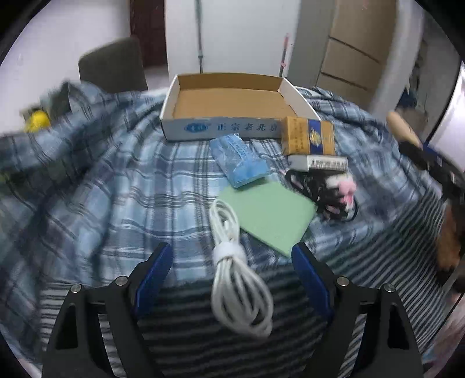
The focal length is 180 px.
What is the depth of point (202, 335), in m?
0.088
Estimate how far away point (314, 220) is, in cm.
17.7
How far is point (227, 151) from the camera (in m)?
0.202
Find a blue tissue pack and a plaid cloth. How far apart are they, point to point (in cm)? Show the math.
Blue tissue pack: at (239, 163), depth ≈ 18.6 cm
Plaid cloth: at (97, 187), depth ≈ 15.6 cm
Difference in the image plane ≈ 15.8 cm
Depth difference = 18.6 - 15.6 = 3.0 cm
Total distance = √(difference in the image plane² + depth difference²) = √(15.8² + 3.0²) = 16.1 cm
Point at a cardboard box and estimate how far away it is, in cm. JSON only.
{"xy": [304, 137], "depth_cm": 22.3}
